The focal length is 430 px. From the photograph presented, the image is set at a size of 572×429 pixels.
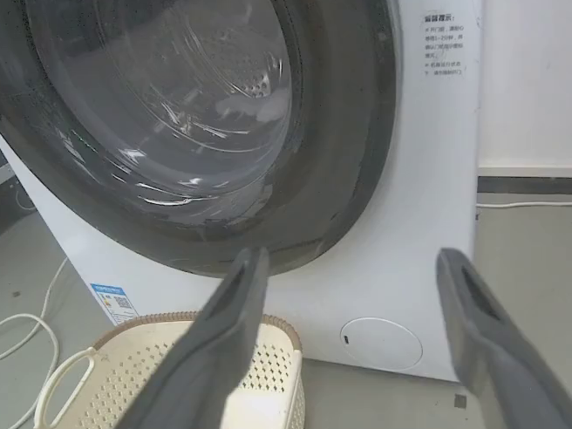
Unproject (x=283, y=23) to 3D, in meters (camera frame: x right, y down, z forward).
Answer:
(-0.001, -0.146, 0.335)

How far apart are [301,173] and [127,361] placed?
0.422 m

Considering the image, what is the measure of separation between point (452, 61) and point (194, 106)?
29.0cm

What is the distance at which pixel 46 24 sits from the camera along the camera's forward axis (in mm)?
492

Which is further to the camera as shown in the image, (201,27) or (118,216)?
(118,216)

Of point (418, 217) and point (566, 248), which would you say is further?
point (566, 248)

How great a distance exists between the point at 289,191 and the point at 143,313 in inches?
17.64

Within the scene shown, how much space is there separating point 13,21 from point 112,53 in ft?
0.316

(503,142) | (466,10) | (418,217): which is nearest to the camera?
(466,10)

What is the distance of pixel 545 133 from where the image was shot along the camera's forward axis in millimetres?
836

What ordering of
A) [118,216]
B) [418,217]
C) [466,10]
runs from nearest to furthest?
[466,10] → [418,217] → [118,216]

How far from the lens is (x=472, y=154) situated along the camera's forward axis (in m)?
0.367

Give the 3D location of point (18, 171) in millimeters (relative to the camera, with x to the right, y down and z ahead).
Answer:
(-367, -59, 633)

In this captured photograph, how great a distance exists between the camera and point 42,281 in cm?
107.0

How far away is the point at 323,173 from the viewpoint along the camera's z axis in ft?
1.245

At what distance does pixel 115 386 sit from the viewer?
0.618 metres

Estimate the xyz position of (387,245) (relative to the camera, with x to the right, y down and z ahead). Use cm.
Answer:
(11.1, 3.4, 46.2)

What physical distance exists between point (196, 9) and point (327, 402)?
532mm

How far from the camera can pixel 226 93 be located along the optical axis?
0.478 meters

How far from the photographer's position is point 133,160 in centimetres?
55.6

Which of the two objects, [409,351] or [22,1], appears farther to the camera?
[409,351]

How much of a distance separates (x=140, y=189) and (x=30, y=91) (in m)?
0.156

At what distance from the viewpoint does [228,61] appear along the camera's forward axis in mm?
455
